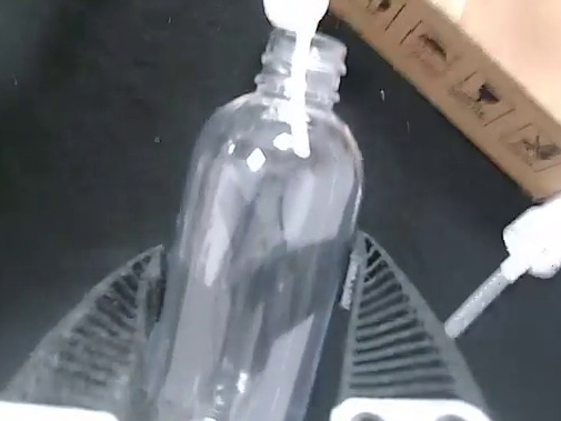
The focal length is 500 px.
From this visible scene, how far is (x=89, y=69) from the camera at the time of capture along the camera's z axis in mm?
222

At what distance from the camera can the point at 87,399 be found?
9.7 centimetres

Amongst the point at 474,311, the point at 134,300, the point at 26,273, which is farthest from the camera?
the point at 474,311

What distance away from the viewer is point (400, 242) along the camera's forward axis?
236 millimetres

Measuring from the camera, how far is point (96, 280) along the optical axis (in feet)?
0.680

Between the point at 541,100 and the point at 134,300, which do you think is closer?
the point at 134,300

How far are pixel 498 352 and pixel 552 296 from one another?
0.039 m

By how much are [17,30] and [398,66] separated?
0.178 m

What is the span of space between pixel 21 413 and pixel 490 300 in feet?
0.679

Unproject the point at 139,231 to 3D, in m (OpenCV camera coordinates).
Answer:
(-0.061, 0.009, 0.214)

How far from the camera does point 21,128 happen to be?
0.211 meters

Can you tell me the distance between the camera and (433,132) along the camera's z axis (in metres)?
0.250

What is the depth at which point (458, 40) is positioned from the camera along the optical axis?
0.210 m

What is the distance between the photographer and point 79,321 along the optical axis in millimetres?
111

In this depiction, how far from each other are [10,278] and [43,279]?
13 mm

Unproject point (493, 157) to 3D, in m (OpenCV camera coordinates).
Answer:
(0.102, -0.026, 0.250)

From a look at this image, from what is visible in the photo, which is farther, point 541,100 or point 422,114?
point 422,114
